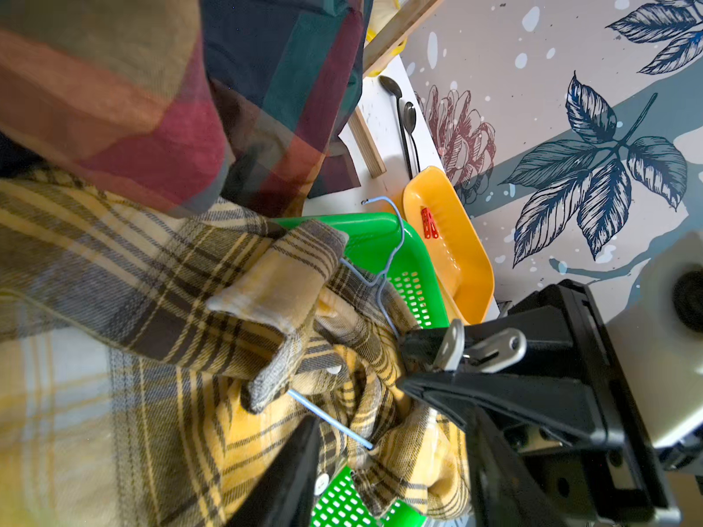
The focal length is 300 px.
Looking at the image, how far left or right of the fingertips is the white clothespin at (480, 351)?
Should be 4.2 cm right.
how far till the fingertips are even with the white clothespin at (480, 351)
Roughly 4.1 cm.
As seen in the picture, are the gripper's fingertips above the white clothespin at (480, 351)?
No.
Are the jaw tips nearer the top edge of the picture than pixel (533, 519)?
Yes.
